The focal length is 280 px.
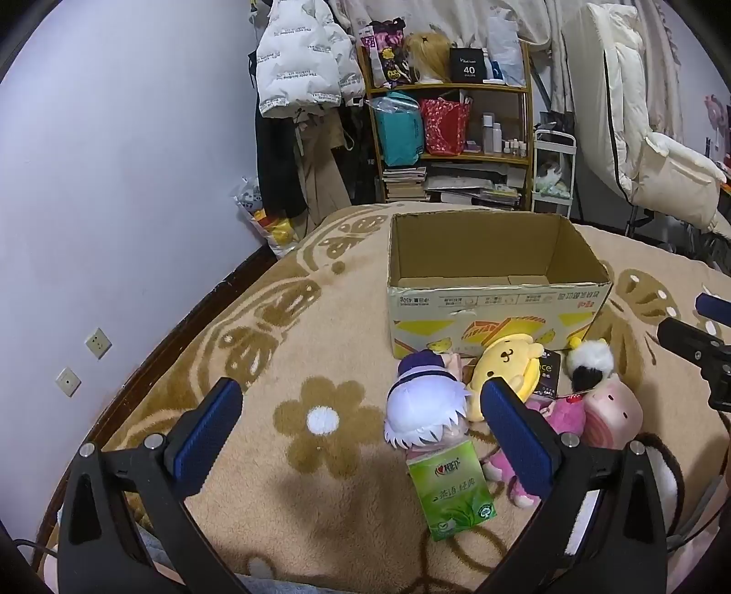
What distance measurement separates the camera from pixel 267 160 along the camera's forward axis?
3.383ft

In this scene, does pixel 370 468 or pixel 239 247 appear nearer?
pixel 370 468

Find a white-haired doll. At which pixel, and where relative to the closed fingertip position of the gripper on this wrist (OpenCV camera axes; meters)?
[425, 407], offset (0.051, 0.052, 0.080)

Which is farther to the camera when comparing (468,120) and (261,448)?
(468,120)

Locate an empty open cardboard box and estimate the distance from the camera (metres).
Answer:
(498, 315), 0.253 metres

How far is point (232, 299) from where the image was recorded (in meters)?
1.271

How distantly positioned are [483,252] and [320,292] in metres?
0.251

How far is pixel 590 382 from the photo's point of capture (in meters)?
0.225

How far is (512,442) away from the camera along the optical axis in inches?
2.91

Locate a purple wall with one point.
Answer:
[114,183]

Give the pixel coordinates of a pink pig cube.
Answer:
(615, 411)

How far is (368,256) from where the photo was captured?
1.608ft

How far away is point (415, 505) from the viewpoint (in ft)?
0.635

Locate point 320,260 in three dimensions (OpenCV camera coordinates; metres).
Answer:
(-0.079, -0.072, 0.534)

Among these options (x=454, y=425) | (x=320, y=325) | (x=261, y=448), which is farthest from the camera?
(x=320, y=325)

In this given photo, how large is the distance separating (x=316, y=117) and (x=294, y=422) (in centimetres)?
116.5

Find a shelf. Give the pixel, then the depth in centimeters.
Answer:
(499, 159), 100.4 centimeters

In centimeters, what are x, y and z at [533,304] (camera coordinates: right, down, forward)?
(16.7, 0.6, 23.7)

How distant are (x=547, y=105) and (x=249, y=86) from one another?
4.810 ft

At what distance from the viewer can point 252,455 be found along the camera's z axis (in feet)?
0.801

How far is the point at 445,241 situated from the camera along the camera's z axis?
1.200 ft

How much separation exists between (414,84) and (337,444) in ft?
4.103

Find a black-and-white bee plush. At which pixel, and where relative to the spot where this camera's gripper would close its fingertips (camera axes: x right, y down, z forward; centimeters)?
(590, 366), offset (24.9, 3.9, 9.5)
